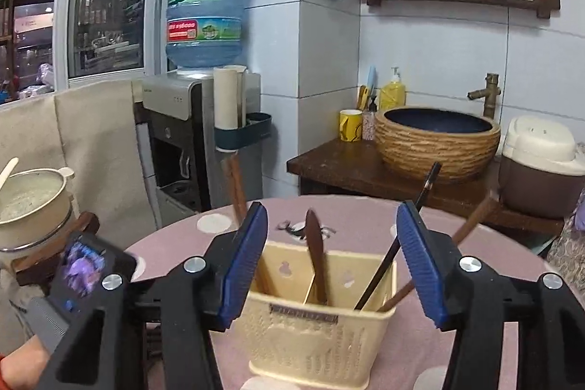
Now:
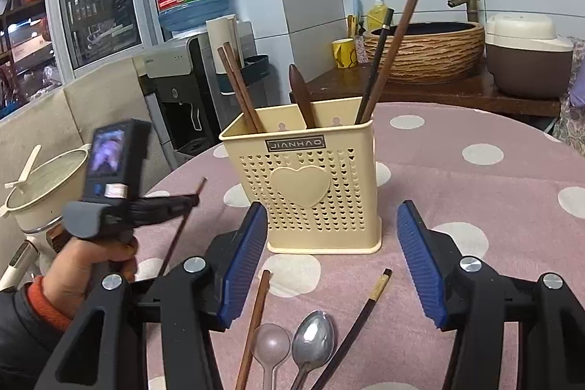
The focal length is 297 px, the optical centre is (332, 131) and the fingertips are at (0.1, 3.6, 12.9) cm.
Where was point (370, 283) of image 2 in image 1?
out of view
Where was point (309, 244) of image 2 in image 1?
[294, 375]
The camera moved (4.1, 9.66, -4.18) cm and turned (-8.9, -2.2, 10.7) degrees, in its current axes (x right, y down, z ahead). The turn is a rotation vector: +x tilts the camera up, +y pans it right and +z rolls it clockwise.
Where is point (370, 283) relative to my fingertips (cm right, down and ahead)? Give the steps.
In image 1: out of view, so can't triangulate
Depth ~ 26.5 cm
Right of the camera ~ 3.7 cm
Down from the camera ~ 15.0 cm
Offset = (right, down, depth) - fingertips = (3.7, 15.0, 26.5) - (0.1, 3.6, 12.9) = (3.6, 11.4, 13.6) cm
Between the fingers? no
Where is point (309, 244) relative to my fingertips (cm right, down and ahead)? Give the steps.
In image 1: (294, 375)
Lens distortion: too large to triangulate
Depth ~ 31.2 cm
Right of the camera ~ -2.5 cm
Down from the camera ~ 12.5 cm
Offset = (right, down, depth) - fingertips = (-2.5, 12.5, 31.2) - (0.1, 3.6, 12.9) = (-2.6, 8.9, 18.3) cm
Between the fingers? no
